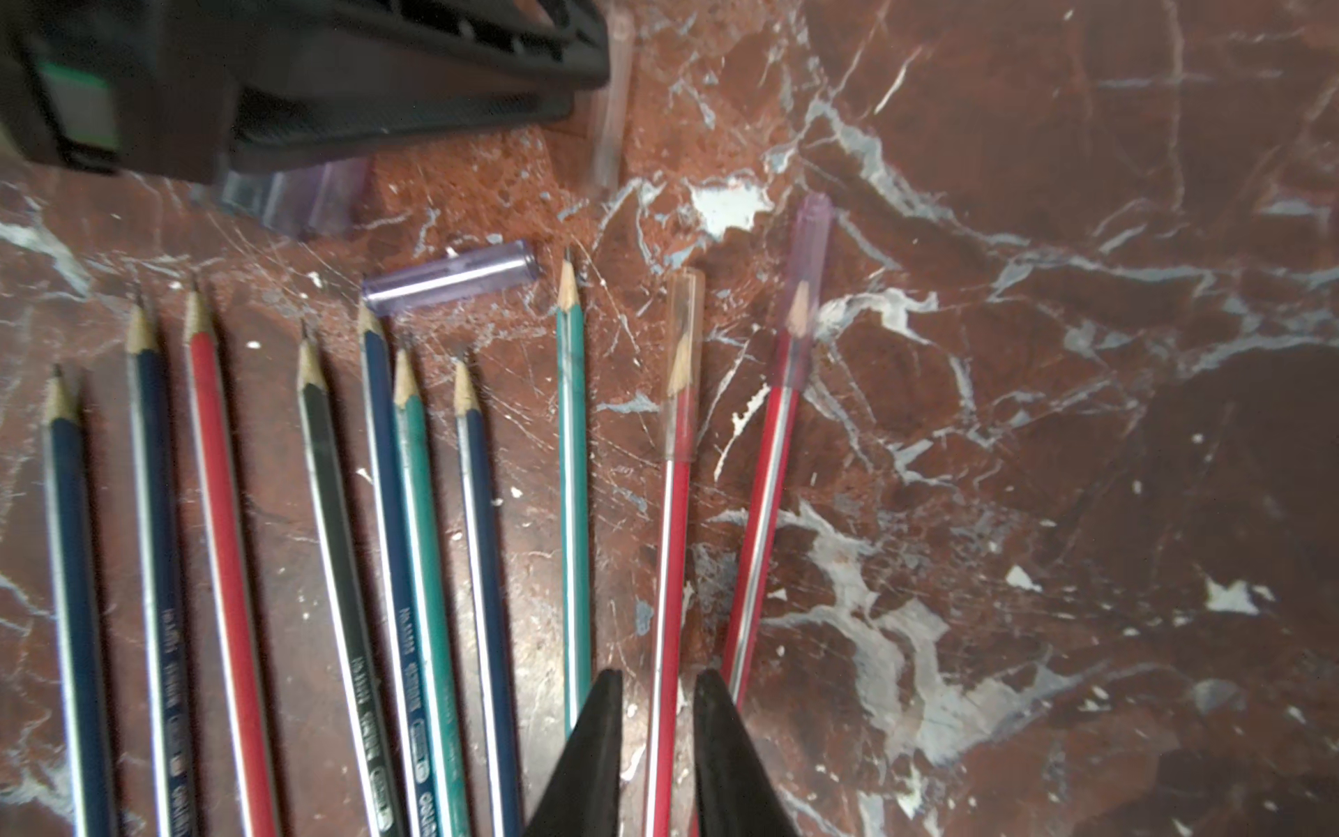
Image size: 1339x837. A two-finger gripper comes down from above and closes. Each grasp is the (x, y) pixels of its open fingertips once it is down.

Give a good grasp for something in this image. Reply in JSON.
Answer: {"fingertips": [[732, 388], [826, 423]]}

